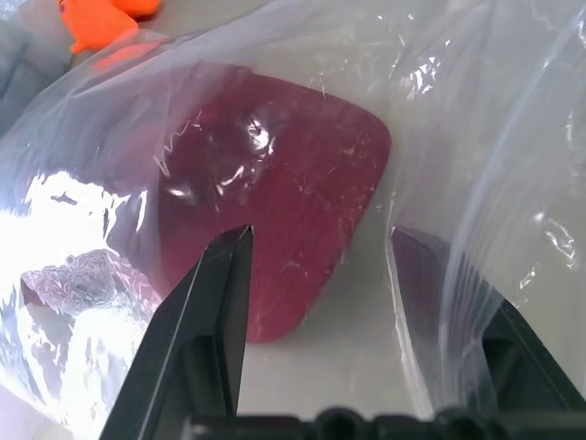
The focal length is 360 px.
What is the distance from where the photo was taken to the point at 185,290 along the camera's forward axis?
70 mm

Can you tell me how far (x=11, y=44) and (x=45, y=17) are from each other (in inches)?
1.34

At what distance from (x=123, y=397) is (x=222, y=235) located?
43 mm

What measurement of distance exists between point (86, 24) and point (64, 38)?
0.185 feet

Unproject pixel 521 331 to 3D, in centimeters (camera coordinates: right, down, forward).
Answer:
(4.3, 2.1, 6.8)

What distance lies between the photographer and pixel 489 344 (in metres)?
0.07

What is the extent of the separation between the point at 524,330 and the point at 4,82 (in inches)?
12.99

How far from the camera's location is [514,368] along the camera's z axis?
2.57 inches

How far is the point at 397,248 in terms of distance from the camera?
98 millimetres

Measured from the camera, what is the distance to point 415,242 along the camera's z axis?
0.09 m

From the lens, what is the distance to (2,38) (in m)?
0.25

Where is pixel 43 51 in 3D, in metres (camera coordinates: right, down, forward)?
(-0.191, -0.130, 0.272)

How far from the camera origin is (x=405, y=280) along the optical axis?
0.312ft

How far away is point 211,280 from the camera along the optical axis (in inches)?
2.78

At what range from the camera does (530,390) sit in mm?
63

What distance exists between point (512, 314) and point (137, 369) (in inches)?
2.78

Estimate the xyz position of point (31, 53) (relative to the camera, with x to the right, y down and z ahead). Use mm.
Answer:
(-196, -126, 267)
